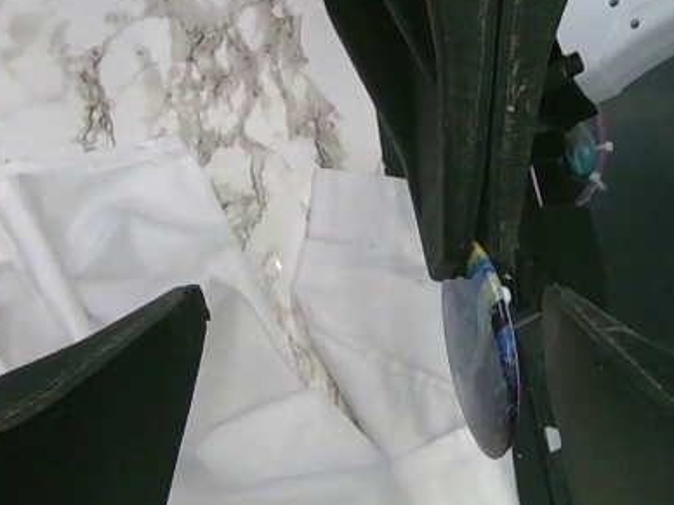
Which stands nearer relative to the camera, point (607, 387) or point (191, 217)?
point (607, 387)

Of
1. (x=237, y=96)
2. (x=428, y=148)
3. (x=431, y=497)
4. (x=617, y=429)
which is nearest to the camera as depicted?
(x=617, y=429)

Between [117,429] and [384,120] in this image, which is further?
[384,120]

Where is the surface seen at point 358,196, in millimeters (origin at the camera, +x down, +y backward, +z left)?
(-41, -494, -17)

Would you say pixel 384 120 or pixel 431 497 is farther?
pixel 431 497

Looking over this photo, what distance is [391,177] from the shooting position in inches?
19.90

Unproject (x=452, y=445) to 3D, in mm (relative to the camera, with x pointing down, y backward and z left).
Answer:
(120, -426, -73)

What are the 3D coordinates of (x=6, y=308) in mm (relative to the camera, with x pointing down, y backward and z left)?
(27, -358, 165)

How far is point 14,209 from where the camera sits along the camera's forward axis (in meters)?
0.406

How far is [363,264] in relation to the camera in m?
0.473

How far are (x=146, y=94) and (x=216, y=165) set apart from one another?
7.4 centimetres

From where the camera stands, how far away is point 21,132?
469 millimetres

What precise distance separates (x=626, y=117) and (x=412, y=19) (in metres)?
0.508

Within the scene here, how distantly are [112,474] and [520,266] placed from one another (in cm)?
42.6

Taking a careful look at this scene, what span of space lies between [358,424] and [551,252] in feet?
0.656

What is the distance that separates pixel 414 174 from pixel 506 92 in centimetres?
3.1

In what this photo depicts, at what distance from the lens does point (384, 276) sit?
47.2 centimetres

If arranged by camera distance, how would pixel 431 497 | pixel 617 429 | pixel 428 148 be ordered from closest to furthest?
pixel 617 429, pixel 428 148, pixel 431 497

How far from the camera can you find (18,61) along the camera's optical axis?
19.18 inches

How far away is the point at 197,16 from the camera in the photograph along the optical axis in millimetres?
528

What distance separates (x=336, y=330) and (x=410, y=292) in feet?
0.197

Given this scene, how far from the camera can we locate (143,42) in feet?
1.676

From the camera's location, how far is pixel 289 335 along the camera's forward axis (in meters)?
0.453
